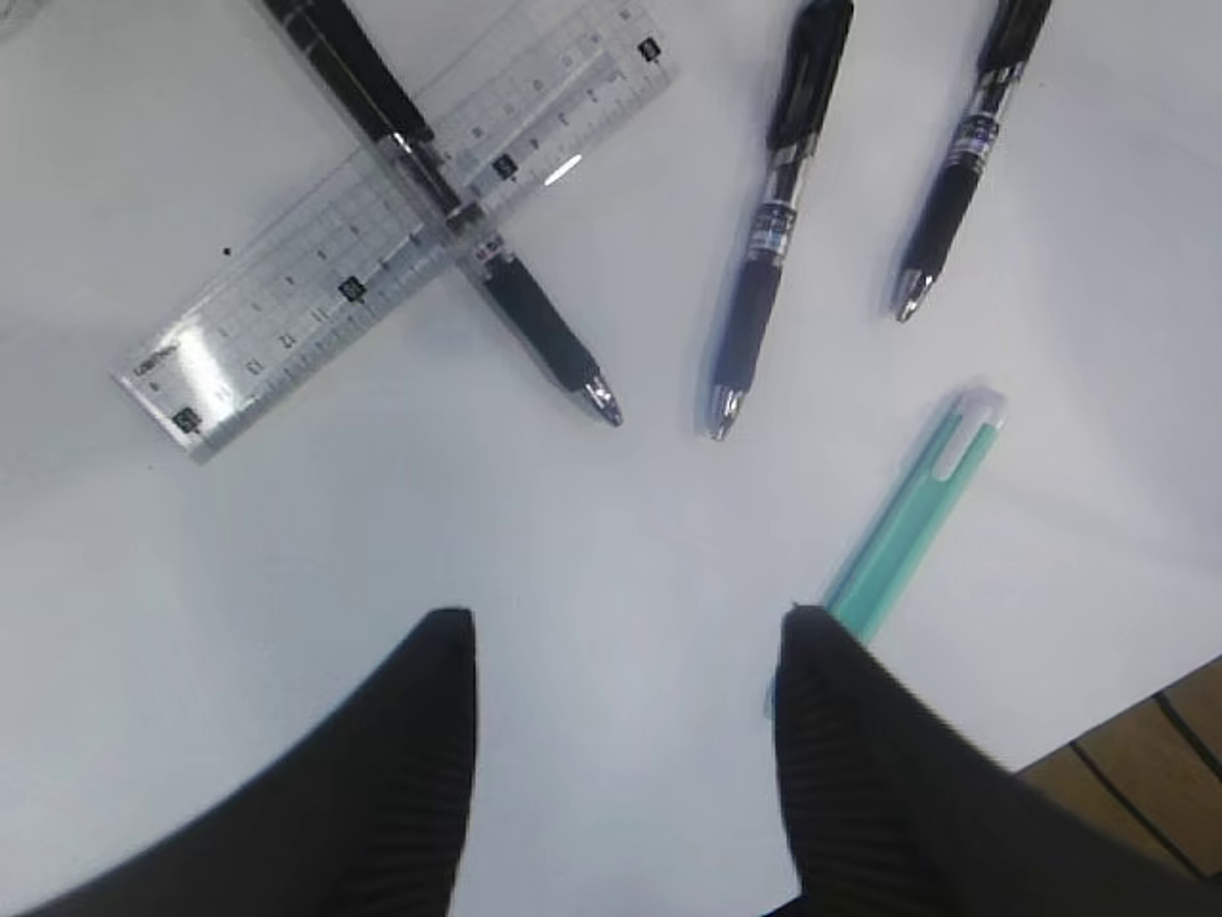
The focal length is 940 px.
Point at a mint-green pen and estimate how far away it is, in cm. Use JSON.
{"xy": [915, 522], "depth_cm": 29.9}
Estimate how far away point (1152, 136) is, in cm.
34.6
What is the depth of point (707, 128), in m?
0.277
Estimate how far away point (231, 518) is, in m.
0.231
